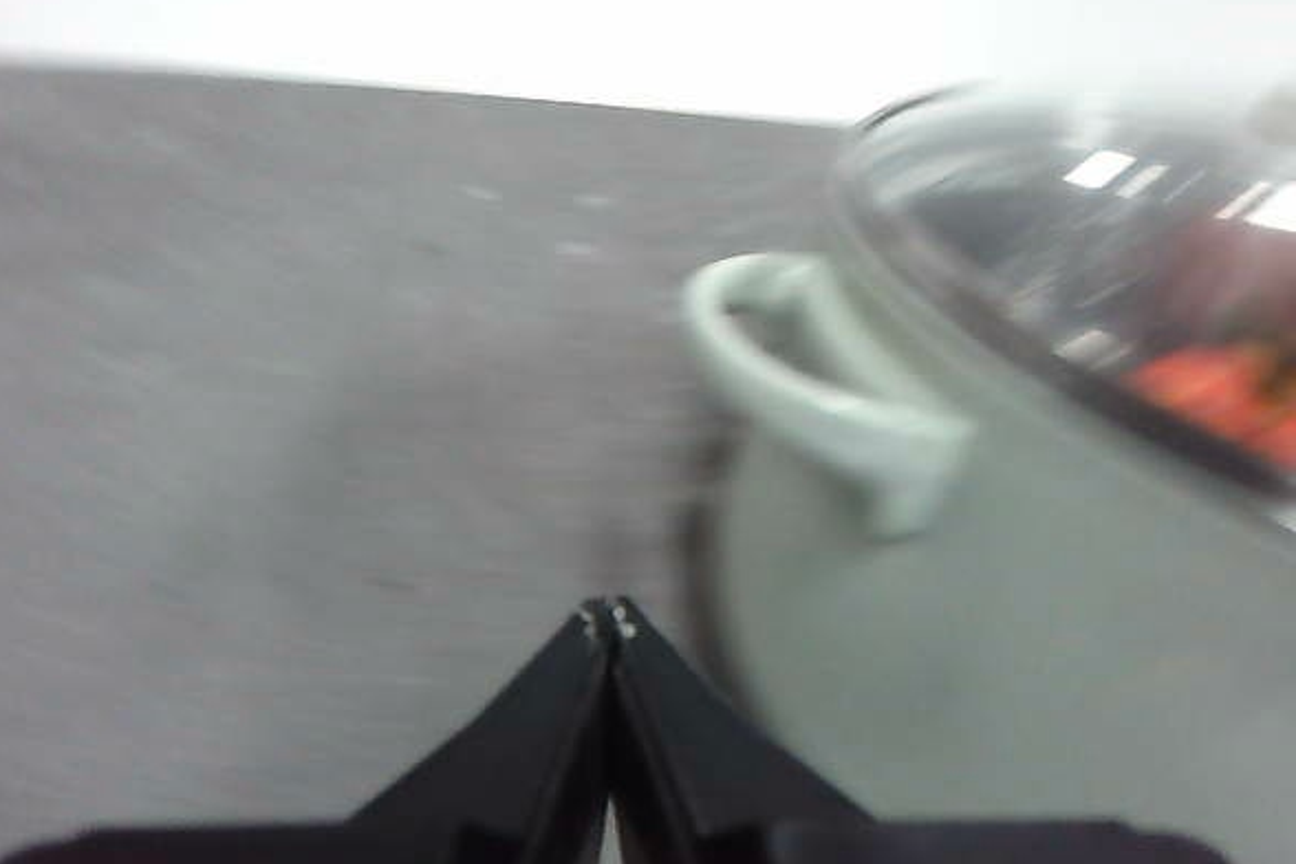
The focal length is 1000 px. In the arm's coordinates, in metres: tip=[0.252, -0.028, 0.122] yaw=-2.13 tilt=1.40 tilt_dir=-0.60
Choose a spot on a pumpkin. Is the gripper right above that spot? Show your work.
Pumpkin: pixel (1219, 389)
Spot straight below the gripper: below the picture
Gap right in the picture ≈ 0.157 m
Gap up in the picture ≈ 0.123 m
Picture right, in the arm's axes = (cos(yaw), sin(yaw)) = (cos(-2.13), sin(-2.13)) = (-0.531, -0.848)
Picture up, in the arm's axes = (-sin(yaw), cos(yaw)) = (0.848, -0.531)
Move = gap right × picture right + gap up × picture up = 0.157 × (-0.531, -0.848) + 0.123 × (0.848, -0.531) = (0.021, -0.198) m
New position = tip + move = (0.252, -0.028) + (0.021, -0.198) = (0.273, -0.226) m
Distance to move = √(0.021² + (-0.198)²) = 0.199 m
Lined up (within 0.02 m)? 0.199 ≥ 0.02, so no
